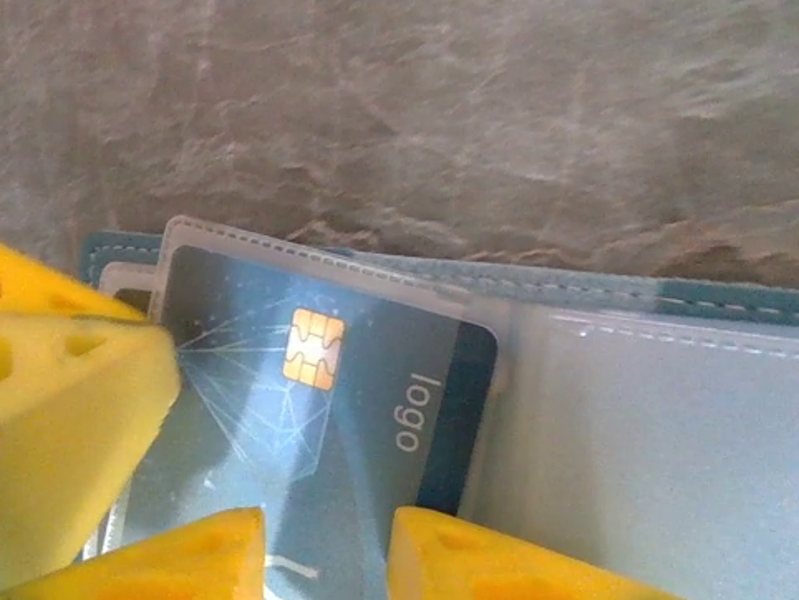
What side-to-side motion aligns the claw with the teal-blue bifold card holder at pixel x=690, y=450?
right: 4.2 centimeters
